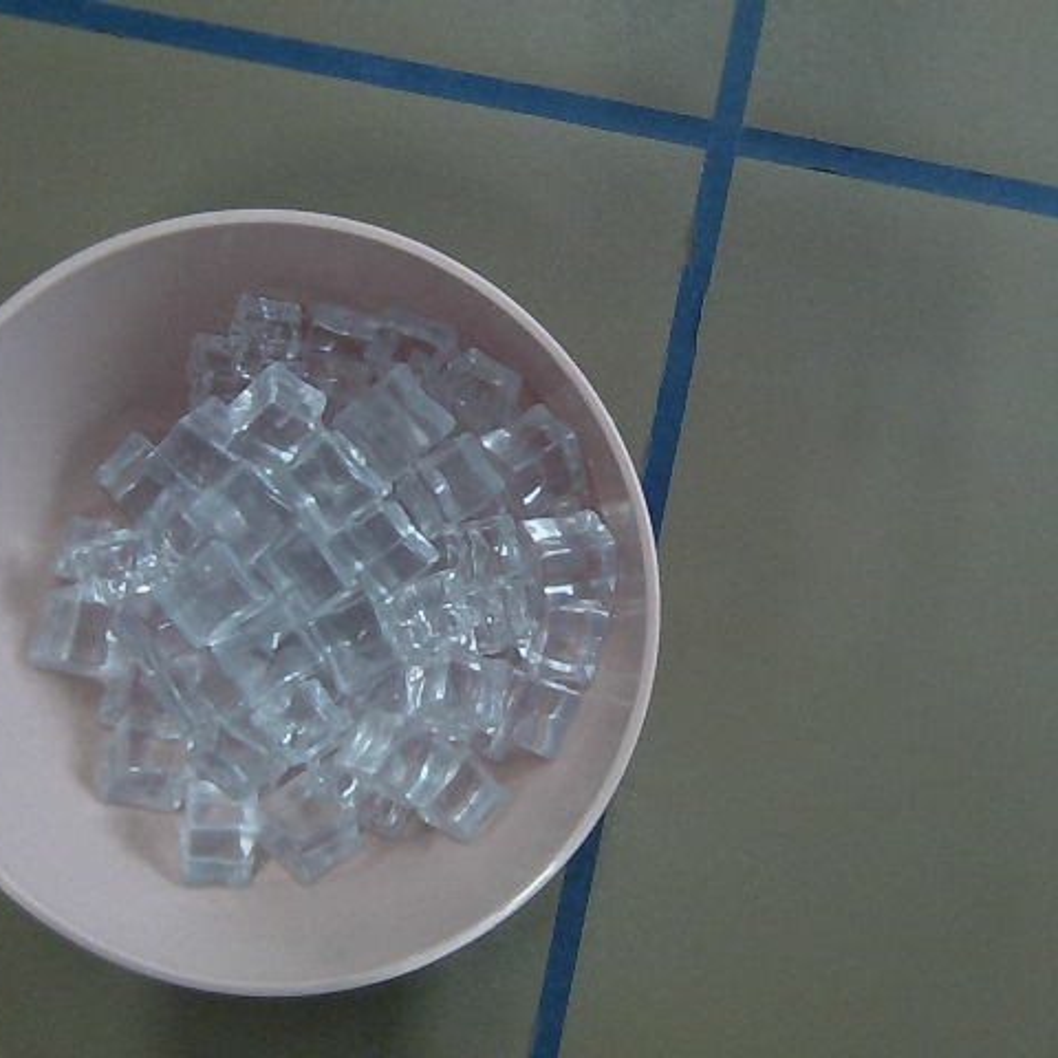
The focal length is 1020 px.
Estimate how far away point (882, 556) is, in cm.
35.5
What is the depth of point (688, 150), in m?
0.348
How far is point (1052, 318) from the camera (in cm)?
35.1
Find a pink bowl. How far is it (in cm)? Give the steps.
Position in the image: (76, 364)
Opposite edges: (277, 210), (277, 992)
Span in pixels = 992 - 210 = 782 px
True span ≈ 20.1 cm
Depth = focal length × true span / span in pixels = 1020 × 20.1 / 782 = 26.2 cm
